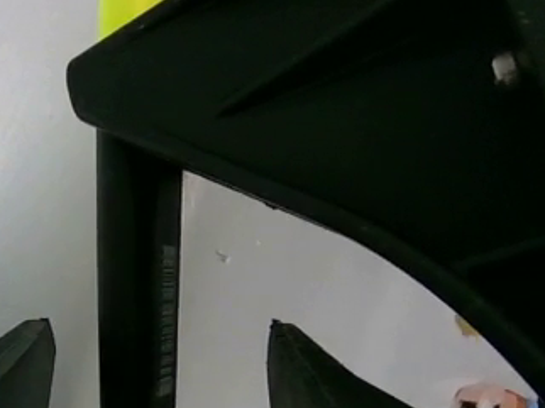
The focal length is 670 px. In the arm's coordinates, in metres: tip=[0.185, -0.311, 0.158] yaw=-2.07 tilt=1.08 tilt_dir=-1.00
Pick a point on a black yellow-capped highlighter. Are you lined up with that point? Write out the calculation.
Black yellow-capped highlighter: at (143, 303)
Going straight down, the gripper lands at: (154, 337)
Offset right in the image ~ -0.011 m
Offset up in the image ~ 0.009 m
Image right, in the arm's axes = (cos(yaw), sin(yaw)) = (cos(-2.07), sin(-2.07)) = (-0.479, -0.878)
Image up, in the arm's axes = (-sin(yaw), cos(yaw)) = (0.878, -0.479)
Move = offset right * image right + offset up * image up = -0.011 * (-0.479, -0.878) + 0.009 * (0.878, -0.479) = (0.013, 0.005) m
Target = tip + move = (0.185, -0.311) + (0.013, 0.005) = (0.198, -0.306) m
Distance to move = sqrt(0.013**2 + 0.005**2) = 0.014 m
Lined up (within 0.02 m)? 0.014 < 0.02, so yes
